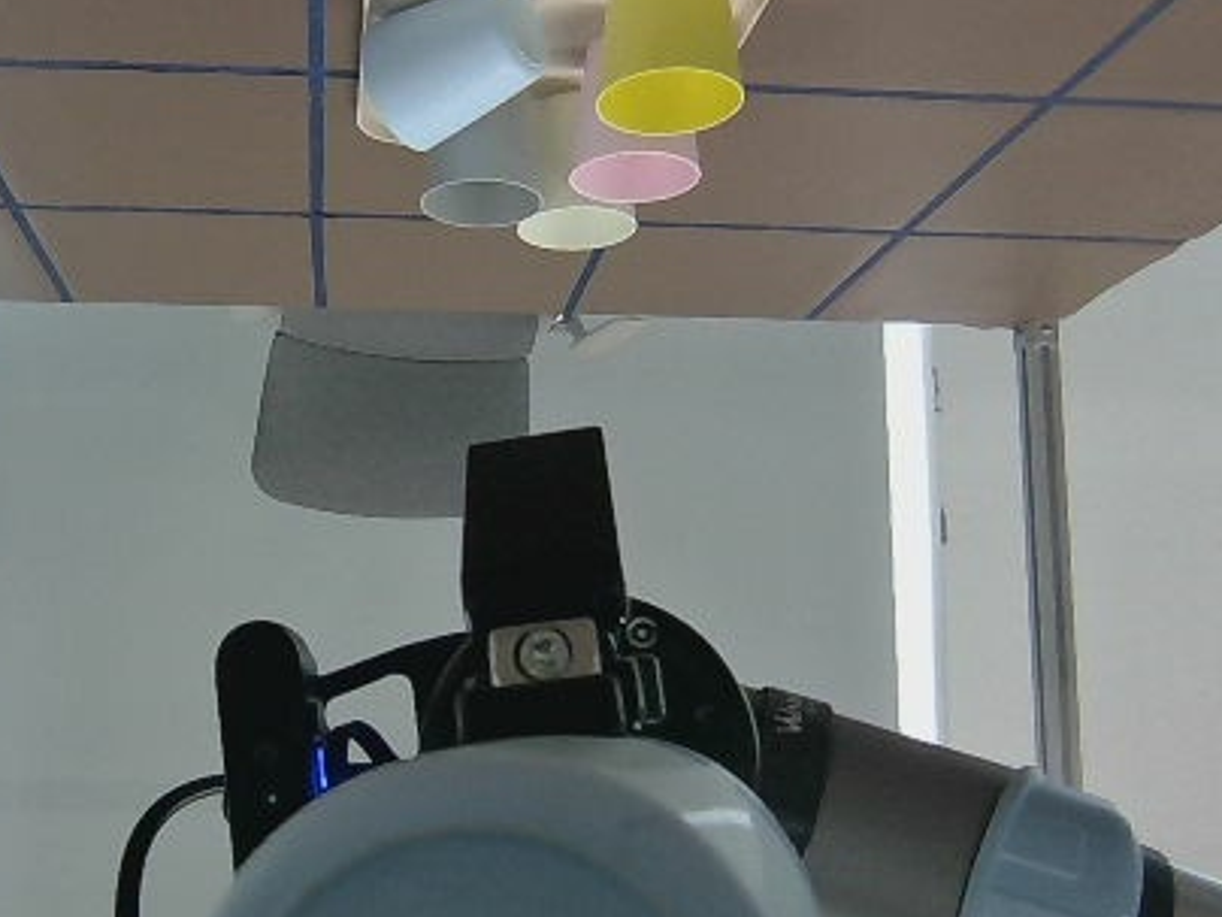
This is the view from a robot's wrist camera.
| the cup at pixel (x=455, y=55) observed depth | 77cm |
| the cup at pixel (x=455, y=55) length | 10cm |
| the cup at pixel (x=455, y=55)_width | 7cm |
